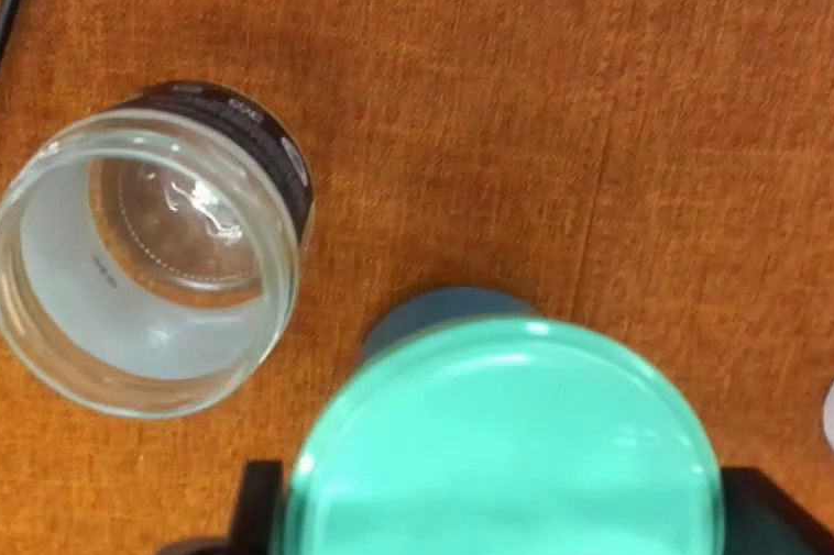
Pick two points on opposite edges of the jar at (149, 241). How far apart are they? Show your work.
True size ≈ 8.4 cm
Endpoints: (41, 148), (272, 347)
Size in the image = sqrt((272 - 41)^2 + (347 - 148)^2) = 305 px
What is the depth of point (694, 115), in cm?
29.4
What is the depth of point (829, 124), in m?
0.294
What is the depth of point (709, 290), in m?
0.322
